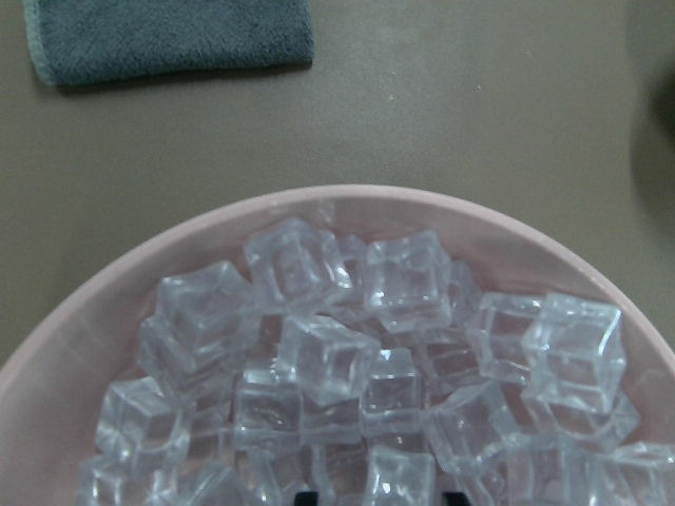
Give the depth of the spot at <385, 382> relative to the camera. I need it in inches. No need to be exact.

6

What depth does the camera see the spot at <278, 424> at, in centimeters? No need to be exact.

16

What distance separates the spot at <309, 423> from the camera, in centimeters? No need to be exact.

16

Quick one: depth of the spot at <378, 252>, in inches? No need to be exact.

6

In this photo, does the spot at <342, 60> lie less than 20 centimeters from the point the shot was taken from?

No.

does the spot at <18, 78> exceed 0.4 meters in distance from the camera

No.

